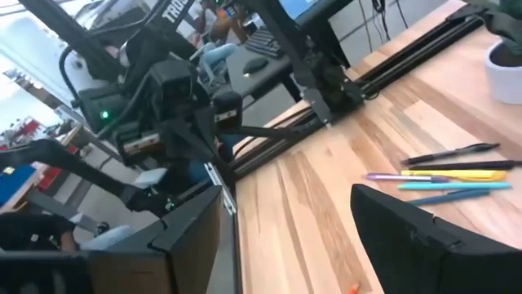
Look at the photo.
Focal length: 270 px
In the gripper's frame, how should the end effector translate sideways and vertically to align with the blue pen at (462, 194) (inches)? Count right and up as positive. (11.3, -5.7)
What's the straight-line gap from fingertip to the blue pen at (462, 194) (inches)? 16.0
